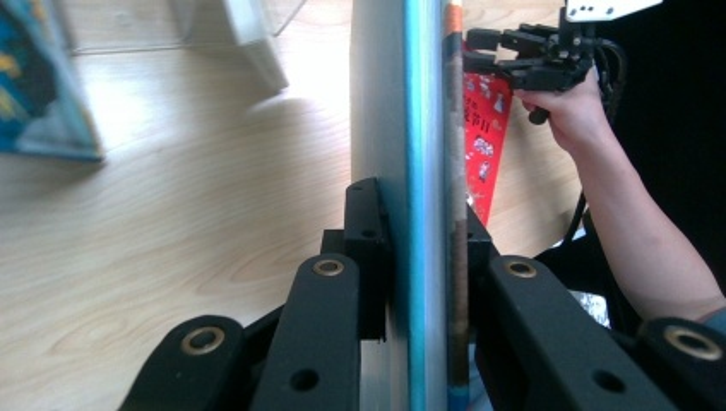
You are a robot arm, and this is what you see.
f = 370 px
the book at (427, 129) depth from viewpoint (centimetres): 7.0
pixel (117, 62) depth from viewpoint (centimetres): 28.2
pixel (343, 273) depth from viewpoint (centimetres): 7.2
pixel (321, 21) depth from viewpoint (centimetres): 37.7
